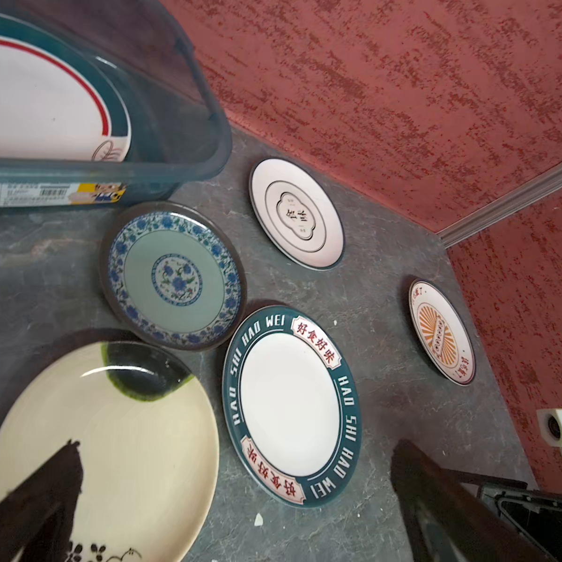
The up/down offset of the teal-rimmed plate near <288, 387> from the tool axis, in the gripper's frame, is 161 millimetres down.
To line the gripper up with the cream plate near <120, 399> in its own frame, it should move 88 millimetres left and 100 millimetres down.
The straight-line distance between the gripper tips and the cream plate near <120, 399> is 180 millimetres.
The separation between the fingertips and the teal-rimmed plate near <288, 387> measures 258 millimetres.
